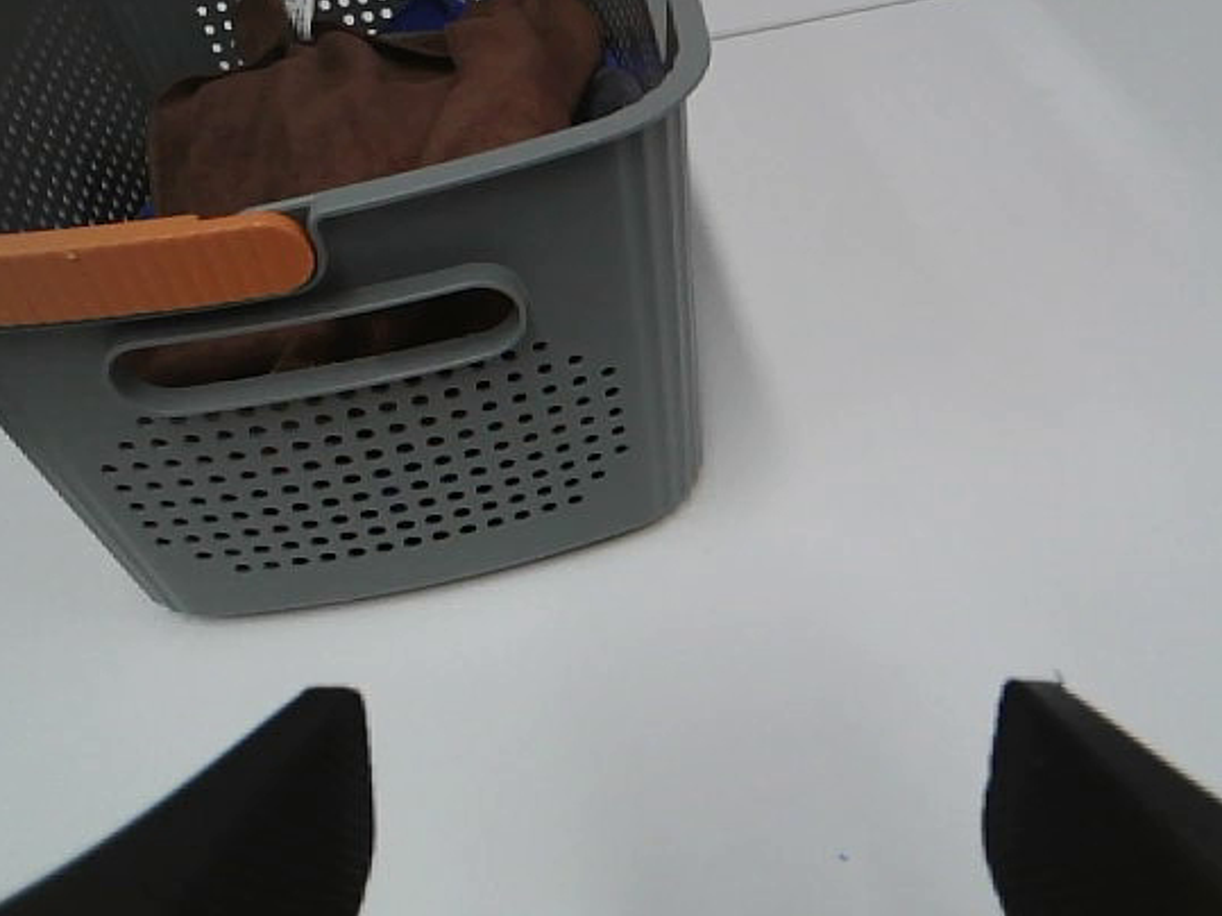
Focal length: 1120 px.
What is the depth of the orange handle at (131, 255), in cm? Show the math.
Real span ≈ 2.4 cm
Opposite edges: (128, 223), (137, 313)
Apparent span = √((137 - 128)² + (313 - 223)²) = 90 px
Distance from the camera = focal length × real span / apparent span = 1120 × 2.4 / 90 = 29.9 cm
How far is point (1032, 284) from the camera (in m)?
0.54
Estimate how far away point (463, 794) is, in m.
0.39
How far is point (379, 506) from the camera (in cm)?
39.7
